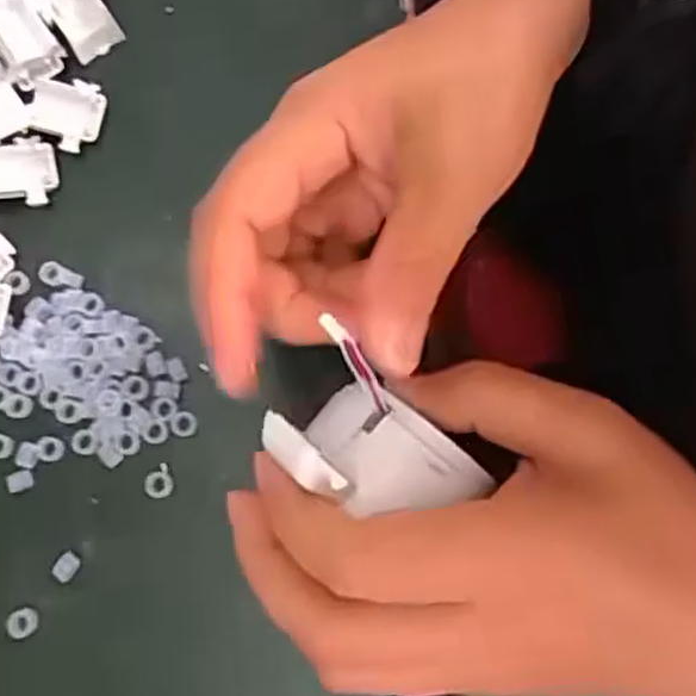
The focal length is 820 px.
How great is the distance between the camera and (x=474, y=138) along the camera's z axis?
0.749ft

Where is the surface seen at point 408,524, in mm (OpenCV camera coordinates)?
(14, 44, 224)

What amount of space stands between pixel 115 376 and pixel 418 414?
12.2 cm

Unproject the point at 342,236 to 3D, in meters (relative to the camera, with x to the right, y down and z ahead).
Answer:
(-0.003, -0.037, 0.262)

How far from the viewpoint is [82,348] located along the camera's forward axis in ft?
0.995

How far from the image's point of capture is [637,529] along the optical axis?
230 mm

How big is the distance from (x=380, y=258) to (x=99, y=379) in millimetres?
138

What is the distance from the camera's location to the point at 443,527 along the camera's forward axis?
8.81 inches

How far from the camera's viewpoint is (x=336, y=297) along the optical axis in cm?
24.2

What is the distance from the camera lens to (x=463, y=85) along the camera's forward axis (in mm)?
229

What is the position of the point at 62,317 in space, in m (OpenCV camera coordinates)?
(-0.111, -0.013, 0.305)

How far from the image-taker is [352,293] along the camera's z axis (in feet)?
0.800

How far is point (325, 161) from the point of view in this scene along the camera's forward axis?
0.706 ft

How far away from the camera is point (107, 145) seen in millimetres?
320

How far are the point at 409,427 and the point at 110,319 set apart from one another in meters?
0.128
